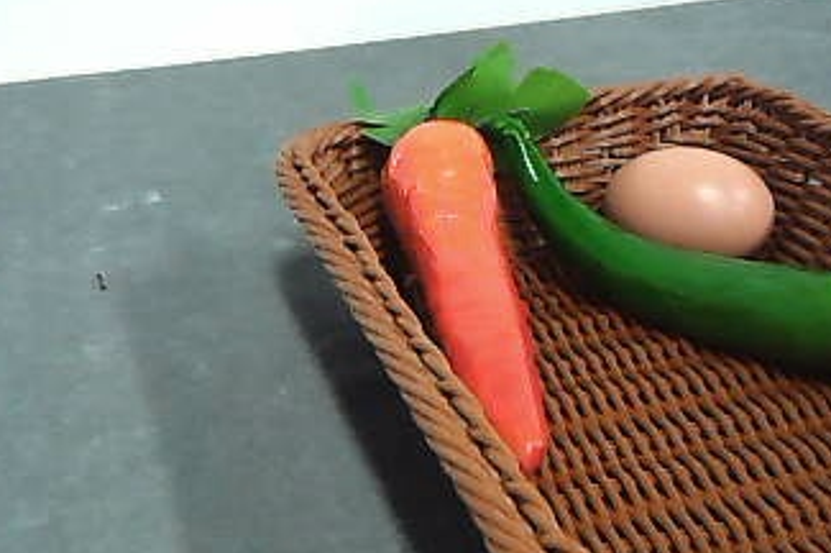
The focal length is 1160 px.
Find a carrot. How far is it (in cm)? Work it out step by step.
Position in the image: (438, 170)
Endpoints: (430, 307), (518, 288)
Size in pixels = sqrt((518 - 430)^2 + (307 - 288)^2) = 90 px
True size ≈ 2.8 cm
Distance from the camera = focal length * true size / size in pixels = 1160 * 2.8 / 90 = 36.1 cm
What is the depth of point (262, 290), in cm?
46.2
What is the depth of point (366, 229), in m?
0.403
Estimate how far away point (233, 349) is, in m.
0.424
